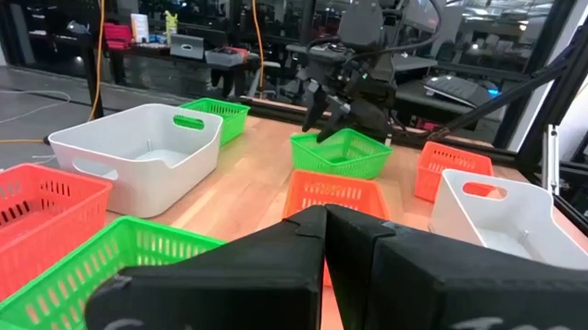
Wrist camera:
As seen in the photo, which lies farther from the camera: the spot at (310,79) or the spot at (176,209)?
the spot at (310,79)

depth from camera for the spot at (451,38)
around 296.2 cm

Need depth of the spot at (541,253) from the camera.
around 35.8 cm

